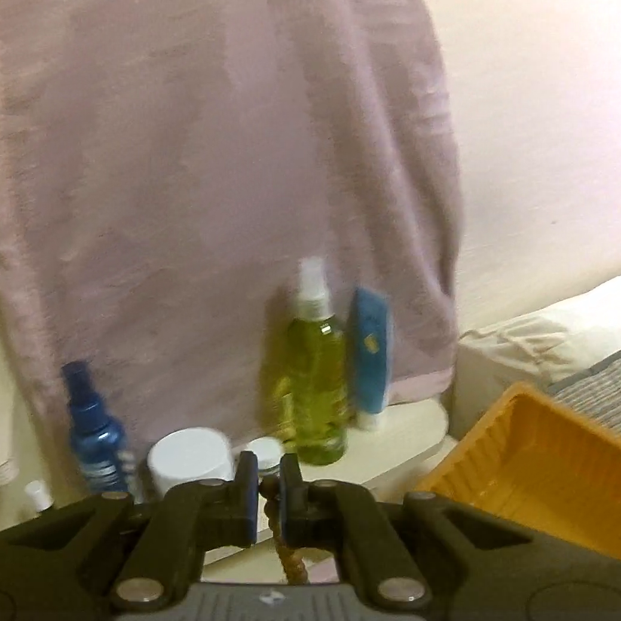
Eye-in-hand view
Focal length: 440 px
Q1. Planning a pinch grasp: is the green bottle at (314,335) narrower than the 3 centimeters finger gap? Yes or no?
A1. No.

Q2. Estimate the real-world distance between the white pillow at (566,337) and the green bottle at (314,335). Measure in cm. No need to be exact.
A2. Approximately 36 centimeters.

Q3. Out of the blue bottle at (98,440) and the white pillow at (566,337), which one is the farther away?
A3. The white pillow.

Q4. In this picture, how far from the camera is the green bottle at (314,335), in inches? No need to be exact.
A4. Approximately 13 inches.

